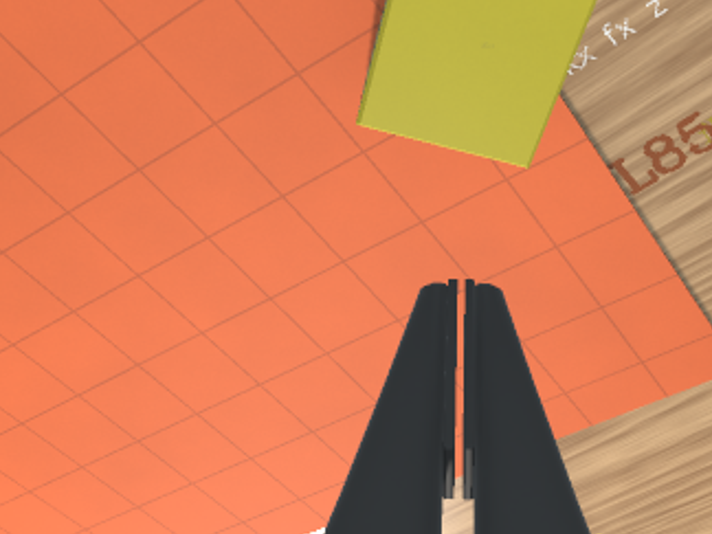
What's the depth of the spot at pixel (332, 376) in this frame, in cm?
24.8
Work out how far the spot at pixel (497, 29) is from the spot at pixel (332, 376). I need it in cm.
11.9
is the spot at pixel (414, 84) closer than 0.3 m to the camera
Yes
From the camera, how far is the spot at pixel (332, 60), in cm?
18.6
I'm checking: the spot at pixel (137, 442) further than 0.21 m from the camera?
Yes
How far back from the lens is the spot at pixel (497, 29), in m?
0.157
